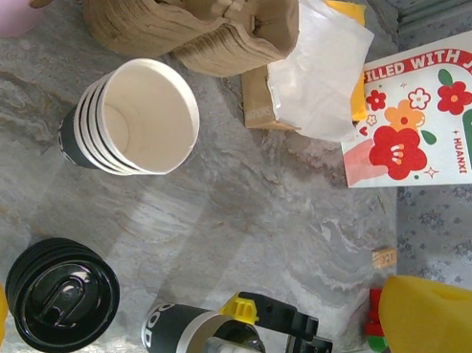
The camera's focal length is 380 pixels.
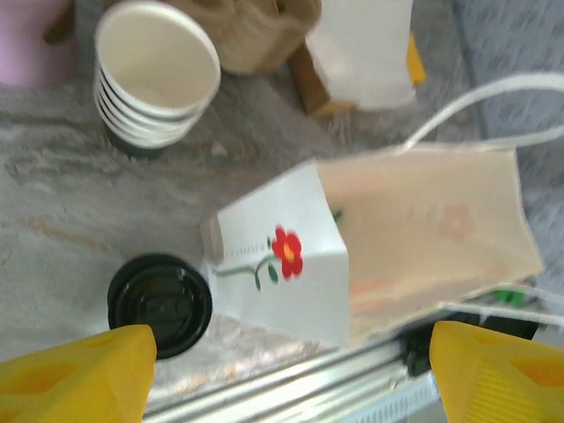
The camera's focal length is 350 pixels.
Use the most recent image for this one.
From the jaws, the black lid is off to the left as seen in the photo.
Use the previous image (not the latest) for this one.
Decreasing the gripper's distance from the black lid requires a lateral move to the left.
